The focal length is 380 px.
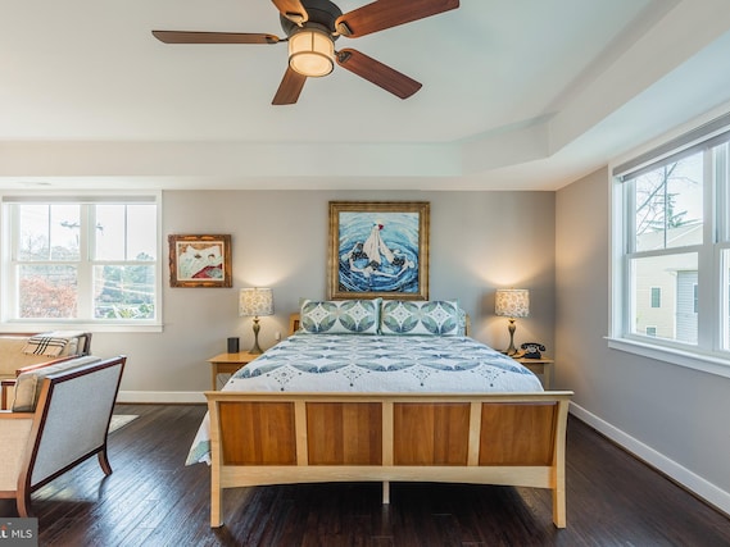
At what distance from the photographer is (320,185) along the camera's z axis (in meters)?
3.97

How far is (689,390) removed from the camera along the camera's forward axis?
8.13ft

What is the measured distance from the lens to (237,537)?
1949 mm

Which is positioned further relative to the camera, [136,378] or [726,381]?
[136,378]

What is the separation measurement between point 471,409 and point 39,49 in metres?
3.11

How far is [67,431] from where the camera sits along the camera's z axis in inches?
86.1

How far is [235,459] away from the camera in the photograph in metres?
2.09

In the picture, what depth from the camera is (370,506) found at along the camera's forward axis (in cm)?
222

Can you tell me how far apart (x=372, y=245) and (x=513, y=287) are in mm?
1617

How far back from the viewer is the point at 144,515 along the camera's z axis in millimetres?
2121

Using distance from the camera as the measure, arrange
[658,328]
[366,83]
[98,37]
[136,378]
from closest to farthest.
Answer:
1. [98,37]
2. [366,83]
3. [658,328]
4. [136,378]

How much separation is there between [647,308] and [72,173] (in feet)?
17.0

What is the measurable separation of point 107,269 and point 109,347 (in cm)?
87

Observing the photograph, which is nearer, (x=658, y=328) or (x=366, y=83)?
(x=366, y=83)

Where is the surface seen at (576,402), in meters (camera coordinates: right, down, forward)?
(2.08, 1.28, 3.79)

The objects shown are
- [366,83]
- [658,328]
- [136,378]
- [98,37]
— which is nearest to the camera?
[98,37]

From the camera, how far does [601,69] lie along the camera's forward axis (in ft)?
7.65

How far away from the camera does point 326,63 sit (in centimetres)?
170

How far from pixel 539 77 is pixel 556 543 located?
2.63m

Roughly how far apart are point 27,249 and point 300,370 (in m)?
4.13

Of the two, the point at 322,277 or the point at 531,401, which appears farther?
the point at 322,277

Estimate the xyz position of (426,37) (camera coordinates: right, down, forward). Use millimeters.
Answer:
(323, -1242, 2011)

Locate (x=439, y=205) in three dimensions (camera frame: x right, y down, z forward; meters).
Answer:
(0.82, -0.75, 4.23)
